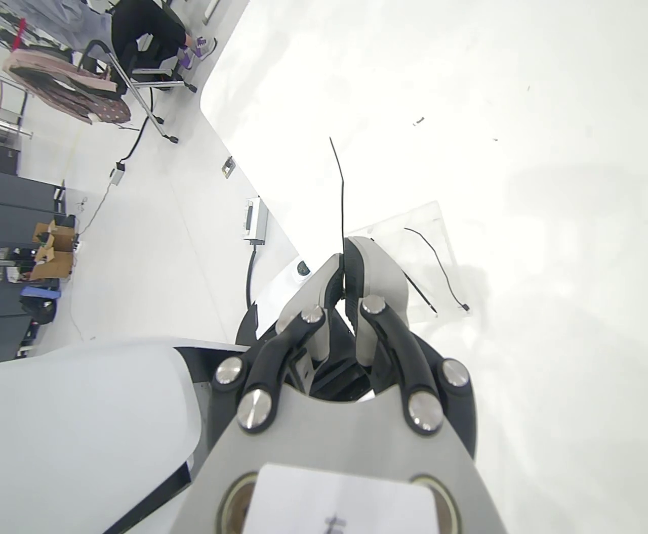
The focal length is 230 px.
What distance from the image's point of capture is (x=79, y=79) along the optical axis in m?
1.526

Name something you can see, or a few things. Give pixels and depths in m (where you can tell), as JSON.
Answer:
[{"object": "clear flat plate", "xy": [404, 222]}, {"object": "white table", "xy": [456, 101], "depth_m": 0.224}, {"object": "thin black zip tie", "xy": [342, 214]}]

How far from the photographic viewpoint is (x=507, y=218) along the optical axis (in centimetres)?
19.2

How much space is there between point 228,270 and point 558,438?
5.200ft

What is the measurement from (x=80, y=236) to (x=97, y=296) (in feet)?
4.346

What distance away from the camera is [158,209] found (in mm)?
2078

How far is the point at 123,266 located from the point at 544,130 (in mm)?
3269

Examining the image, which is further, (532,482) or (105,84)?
(105,84)

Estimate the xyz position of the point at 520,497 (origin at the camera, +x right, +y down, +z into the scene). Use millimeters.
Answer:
(130, 183, 165)

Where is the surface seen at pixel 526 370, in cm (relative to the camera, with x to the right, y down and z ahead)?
(14.1, 9.3, 17.4)

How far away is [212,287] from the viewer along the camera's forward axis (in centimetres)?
152.1

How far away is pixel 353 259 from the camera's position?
114mm

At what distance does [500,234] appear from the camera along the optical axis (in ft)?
0.632

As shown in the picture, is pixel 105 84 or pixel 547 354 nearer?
pixel 547 354

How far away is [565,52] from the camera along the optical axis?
0.604ft

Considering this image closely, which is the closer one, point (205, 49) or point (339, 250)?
point (339, 250)

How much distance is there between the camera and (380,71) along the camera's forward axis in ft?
0.894

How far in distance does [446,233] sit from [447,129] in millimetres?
106
